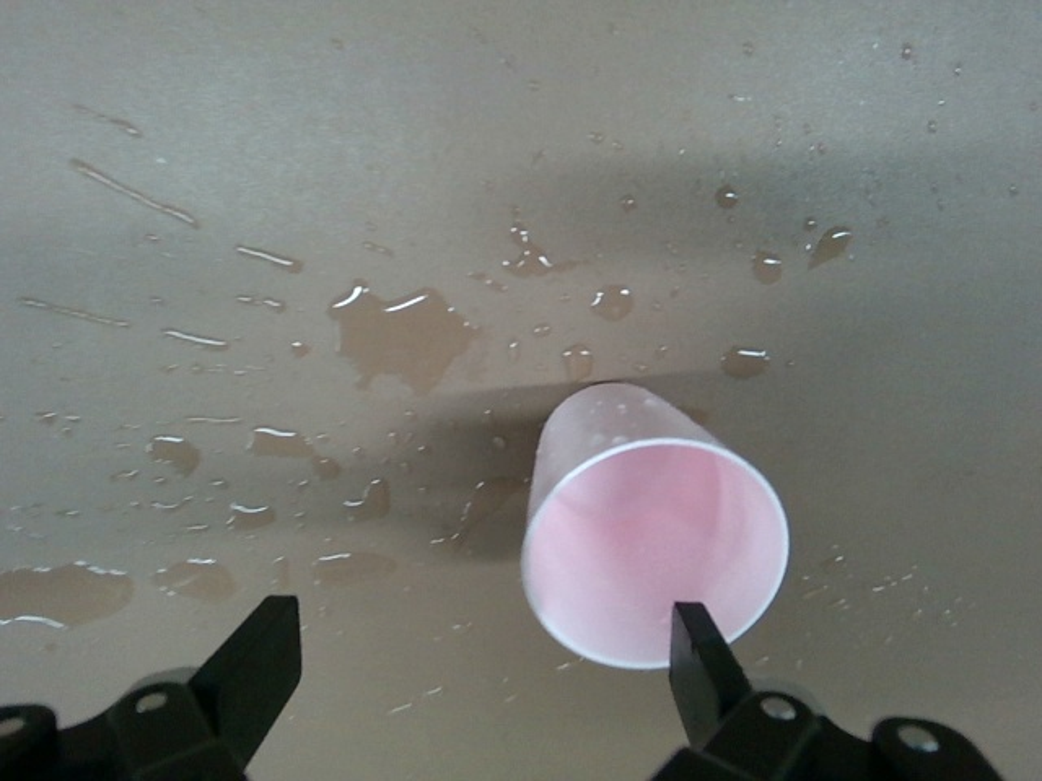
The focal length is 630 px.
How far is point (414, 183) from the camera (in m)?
0.22
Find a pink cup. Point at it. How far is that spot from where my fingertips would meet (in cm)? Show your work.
Where the fingertips would meet: pixel (486, 635), depth ~ 16.4 cm
Pink cup: pixel (700, 545), depth ~ 22.0 cm
Forward = object depth - fingertip depth = 22.0 - 16.4 = 5.6 cm
Right of the fingertips ~ 7.1 cm
Down from the fingertips ~ -1.0 cm
Total distance = sqrt(forward**2 + right**2 + down**2) = sqrt(5.6**2 + 7.1**2 + (-1.0)**2) = 9.1 cm
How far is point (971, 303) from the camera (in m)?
0.25
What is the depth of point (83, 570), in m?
0.27
